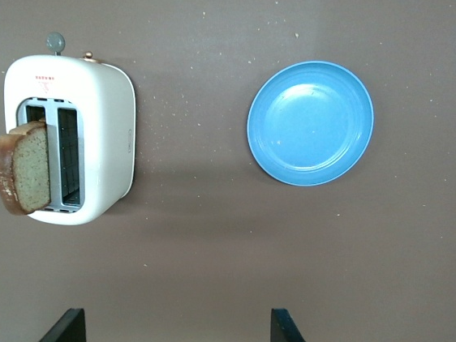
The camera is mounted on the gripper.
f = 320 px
Q: Taking leftward in the camera view as positive, is the sideways position of the white toaster minus that of the gripper positive or negative?
A: positive
Q: If the camera panned right, would the white toaster's distance from the centre of the view grow?
A: yes
